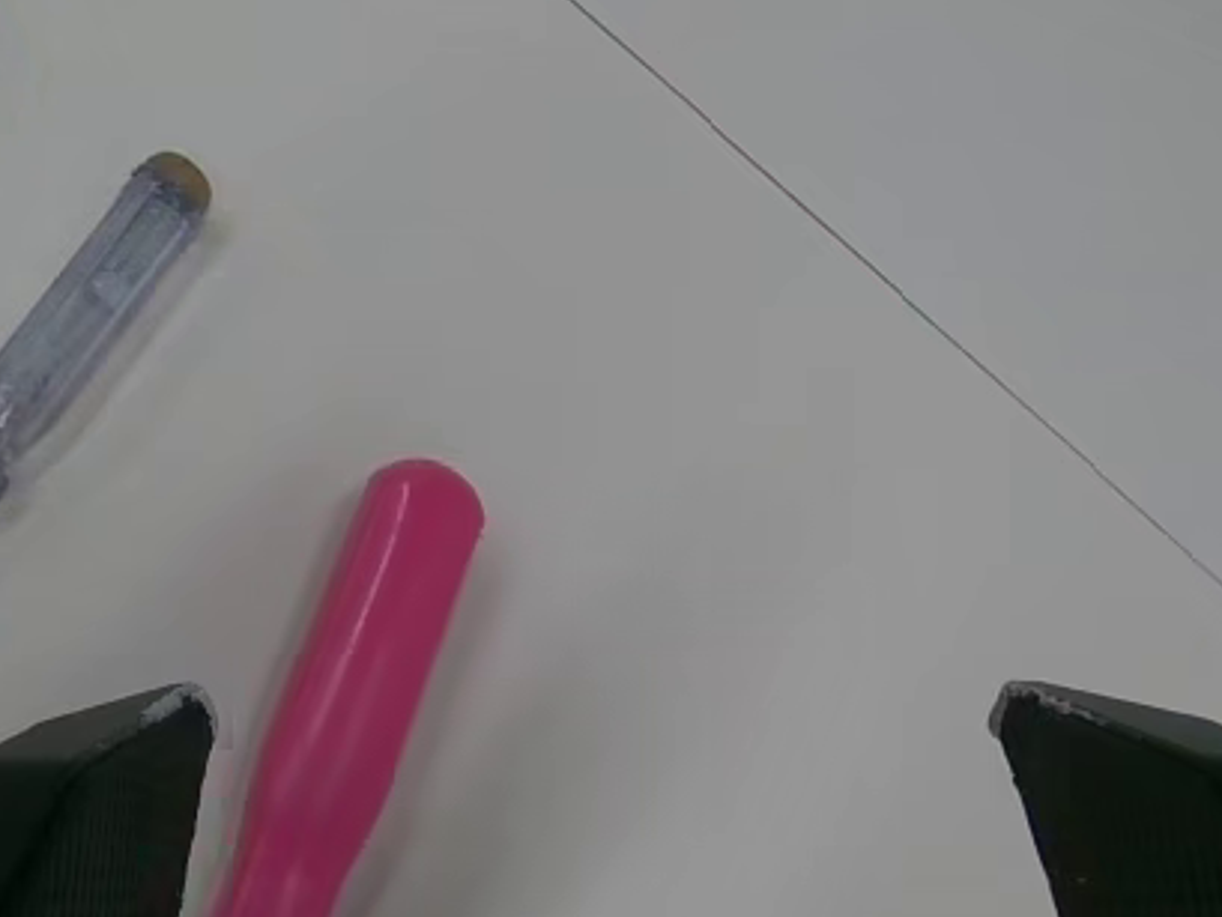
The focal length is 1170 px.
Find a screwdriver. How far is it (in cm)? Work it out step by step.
Position in the image: (336, 727)
Endpoints: (230, 877), (331, 913)
Size in pixels = sqrt((331 - 230)^2 + (913 - 877)^2) = 107 px
True size ≈ 1.6 cm
Depth = focal length * true size / size in pixels = 1170 * 1.6 / 107 = 17.5 cm
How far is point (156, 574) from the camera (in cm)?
18.8
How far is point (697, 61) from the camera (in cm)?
27.4
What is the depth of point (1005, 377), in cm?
28.2
